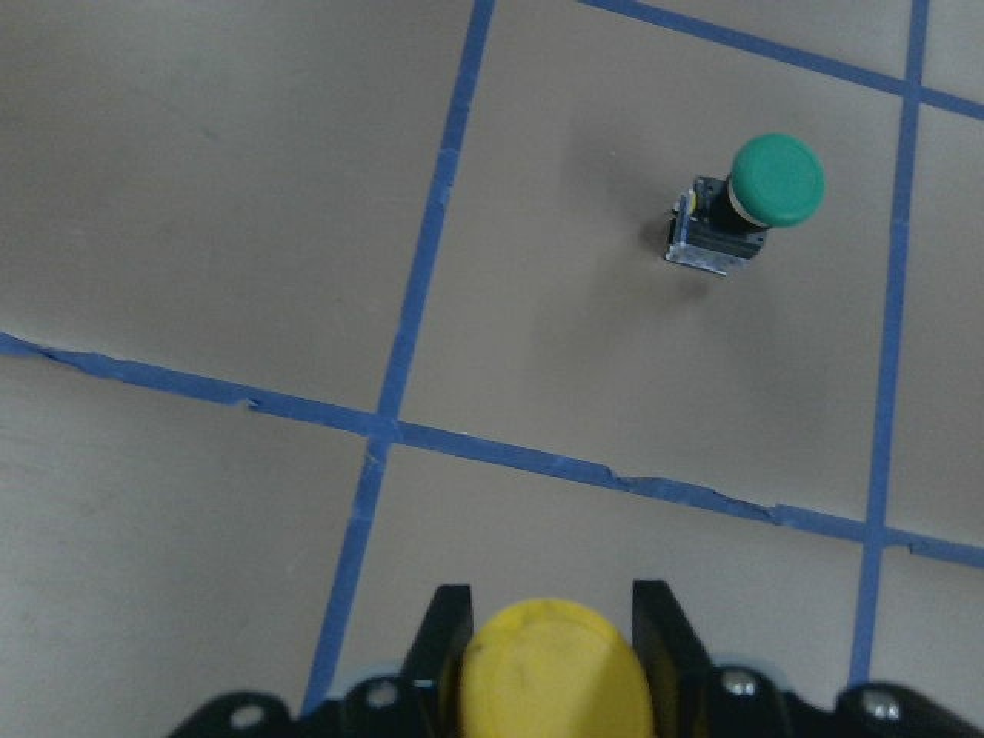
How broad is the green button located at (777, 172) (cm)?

I'd say 3.7cm.

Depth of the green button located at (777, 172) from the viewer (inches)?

Roughly 11.0in.

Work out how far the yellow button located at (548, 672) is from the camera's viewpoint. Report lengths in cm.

It's about 13.2cm away.

